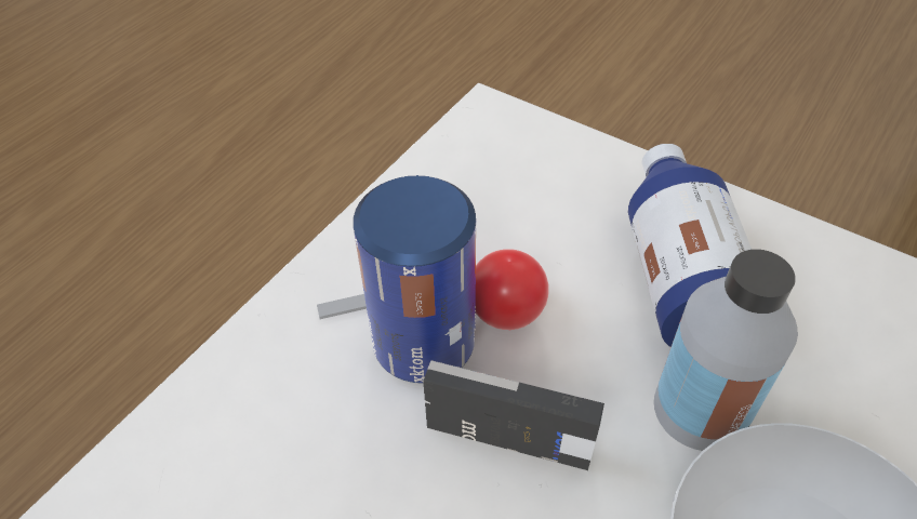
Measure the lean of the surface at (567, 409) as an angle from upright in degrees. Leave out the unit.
89
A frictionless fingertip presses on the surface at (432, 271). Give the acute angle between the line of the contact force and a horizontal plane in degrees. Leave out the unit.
0
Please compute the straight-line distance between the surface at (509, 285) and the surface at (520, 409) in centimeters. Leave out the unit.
9
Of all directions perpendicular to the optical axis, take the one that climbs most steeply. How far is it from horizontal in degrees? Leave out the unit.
40
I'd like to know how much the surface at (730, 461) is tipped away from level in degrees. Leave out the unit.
58
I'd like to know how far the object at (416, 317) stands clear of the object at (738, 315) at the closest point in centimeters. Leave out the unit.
12
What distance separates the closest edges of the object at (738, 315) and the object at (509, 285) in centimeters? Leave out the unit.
8
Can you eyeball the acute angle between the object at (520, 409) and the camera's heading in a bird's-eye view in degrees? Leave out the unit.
73
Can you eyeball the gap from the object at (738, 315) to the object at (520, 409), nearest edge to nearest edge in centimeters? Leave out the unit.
5
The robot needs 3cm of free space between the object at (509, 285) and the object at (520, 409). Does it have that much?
yes
